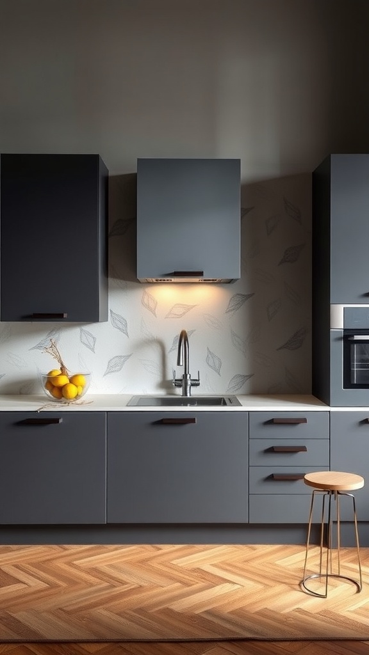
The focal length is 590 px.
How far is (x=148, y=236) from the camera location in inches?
127

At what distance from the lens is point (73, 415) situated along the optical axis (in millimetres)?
3059

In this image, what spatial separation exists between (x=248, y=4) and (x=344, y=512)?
2995mm

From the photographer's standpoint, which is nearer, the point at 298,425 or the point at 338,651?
the point at 338,651

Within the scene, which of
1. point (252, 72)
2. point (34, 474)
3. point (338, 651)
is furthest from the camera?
point (252, 72)

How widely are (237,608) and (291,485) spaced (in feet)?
2.61

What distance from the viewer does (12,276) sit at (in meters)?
3.20

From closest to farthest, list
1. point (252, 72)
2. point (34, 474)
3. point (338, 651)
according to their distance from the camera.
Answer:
point (338, 651), point (34, 474), point (252, 72)

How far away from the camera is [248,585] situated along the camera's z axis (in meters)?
2.65

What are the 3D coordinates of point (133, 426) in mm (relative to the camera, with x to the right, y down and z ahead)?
(-262, 512, 3057)

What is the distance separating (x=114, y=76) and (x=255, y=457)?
2.39 metres

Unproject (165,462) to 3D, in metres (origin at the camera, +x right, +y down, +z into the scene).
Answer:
(-0.10, 0.69, 3.06)

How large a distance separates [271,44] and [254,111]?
0.42m

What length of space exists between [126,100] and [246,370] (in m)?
1.79

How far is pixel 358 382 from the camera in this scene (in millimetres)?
3109

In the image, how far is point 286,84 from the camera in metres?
3.61

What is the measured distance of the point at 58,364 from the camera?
142 inches

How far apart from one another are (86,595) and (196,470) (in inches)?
31.9

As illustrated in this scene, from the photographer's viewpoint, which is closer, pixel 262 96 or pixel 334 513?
pixel 334 513

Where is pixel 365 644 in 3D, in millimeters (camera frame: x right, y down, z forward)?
(664, 1165, 2182)

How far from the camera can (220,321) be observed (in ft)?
11.9

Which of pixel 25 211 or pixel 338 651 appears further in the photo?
pixel 25 211

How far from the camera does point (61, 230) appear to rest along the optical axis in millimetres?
3197
